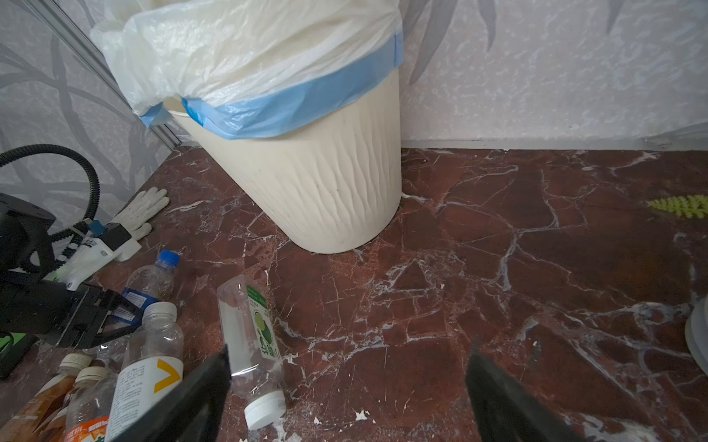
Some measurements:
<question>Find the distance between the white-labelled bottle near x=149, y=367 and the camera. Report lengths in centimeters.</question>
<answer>29.4 cm</answer>
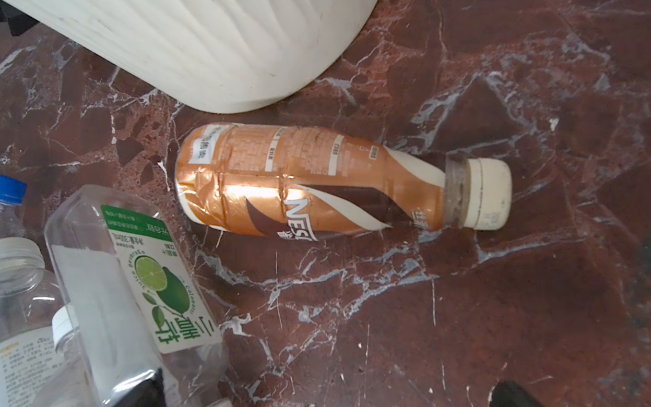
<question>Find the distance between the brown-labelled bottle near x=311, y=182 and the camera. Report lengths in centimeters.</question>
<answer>16.4 cm</answer>
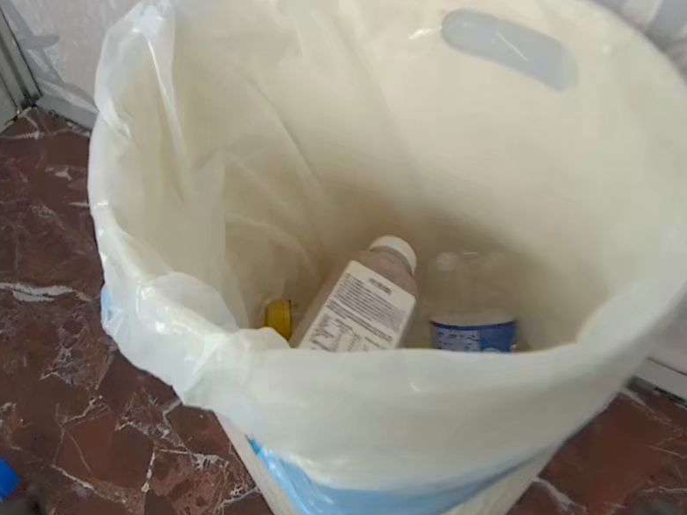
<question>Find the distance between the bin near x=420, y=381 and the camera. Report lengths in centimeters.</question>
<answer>18.0 cm</answer>
